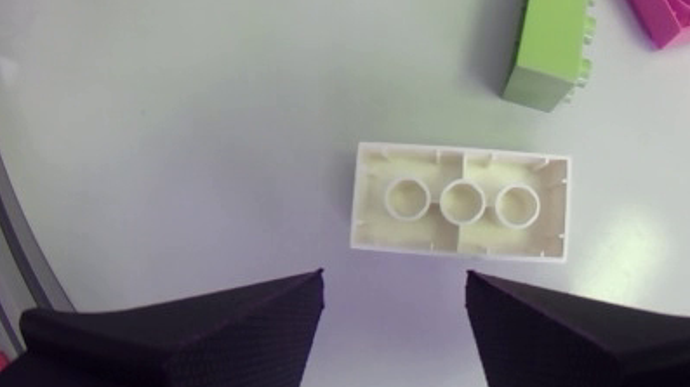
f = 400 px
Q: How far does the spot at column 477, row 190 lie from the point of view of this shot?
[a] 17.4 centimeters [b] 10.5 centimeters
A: [b]
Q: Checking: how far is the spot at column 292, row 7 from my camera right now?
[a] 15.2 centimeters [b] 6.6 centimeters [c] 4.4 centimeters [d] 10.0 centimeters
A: [a]
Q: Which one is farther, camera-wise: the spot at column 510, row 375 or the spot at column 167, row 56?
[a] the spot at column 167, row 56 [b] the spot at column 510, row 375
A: [a]
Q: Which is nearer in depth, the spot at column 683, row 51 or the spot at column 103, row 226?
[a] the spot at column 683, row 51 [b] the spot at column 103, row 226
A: [a]
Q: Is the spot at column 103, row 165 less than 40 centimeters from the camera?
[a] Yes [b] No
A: [a]
